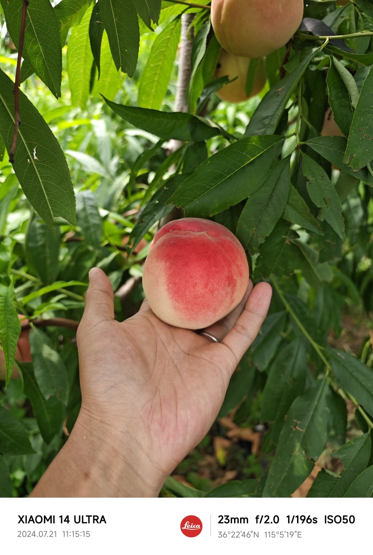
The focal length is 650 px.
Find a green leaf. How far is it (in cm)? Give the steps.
Location: (300, 441)
Edge pixels: (277, 496), (325, 378)
Size in pixels = sqrt((325 - 277)**2 + (496 - 378)**2) = 127 px
Actual size ~ 9.7 cm
Distance from the camera = focal length * actual size / size in pixels = 650 * 9.7 / 127 = 49.6 cm
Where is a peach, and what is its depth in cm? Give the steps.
Location: (195, 273)
Edge pixels: (178, 326), (210, 222)
Size in pixels = sqrt((210 - 178)**2 + (326 - 222)**2) = 109 px
Actual size ~ 7.7 cm
Distance from the camera = focal length * actual size / size in pixels = 650 * 7.7 / 109 = 45.9 cm
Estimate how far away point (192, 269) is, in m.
0.450
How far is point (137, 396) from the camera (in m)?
0.453
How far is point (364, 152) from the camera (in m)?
0.402
